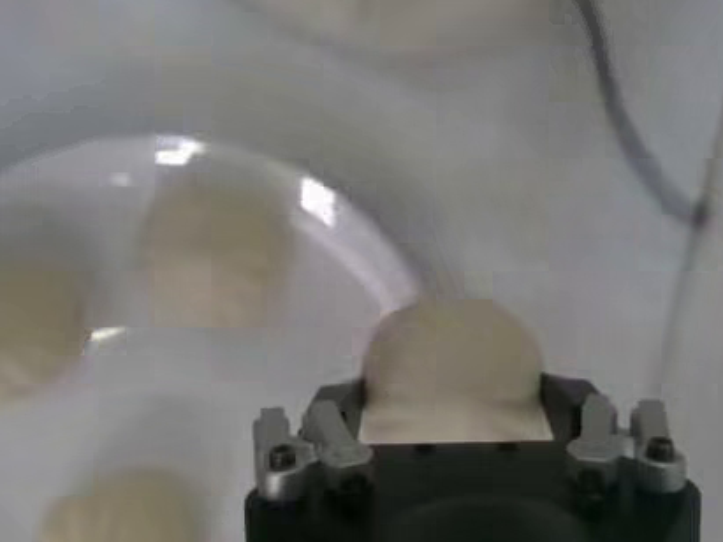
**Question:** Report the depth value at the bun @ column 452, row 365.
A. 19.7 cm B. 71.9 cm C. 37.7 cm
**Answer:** A

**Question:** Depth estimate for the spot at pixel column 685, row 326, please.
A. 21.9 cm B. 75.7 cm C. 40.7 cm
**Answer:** C

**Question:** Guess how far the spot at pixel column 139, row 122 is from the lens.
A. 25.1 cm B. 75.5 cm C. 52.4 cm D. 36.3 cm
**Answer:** D

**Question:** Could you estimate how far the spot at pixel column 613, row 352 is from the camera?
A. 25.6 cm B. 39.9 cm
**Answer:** B

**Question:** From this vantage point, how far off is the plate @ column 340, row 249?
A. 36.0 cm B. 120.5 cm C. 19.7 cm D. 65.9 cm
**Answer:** A

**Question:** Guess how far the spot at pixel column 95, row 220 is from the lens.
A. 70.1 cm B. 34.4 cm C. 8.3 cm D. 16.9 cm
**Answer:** B

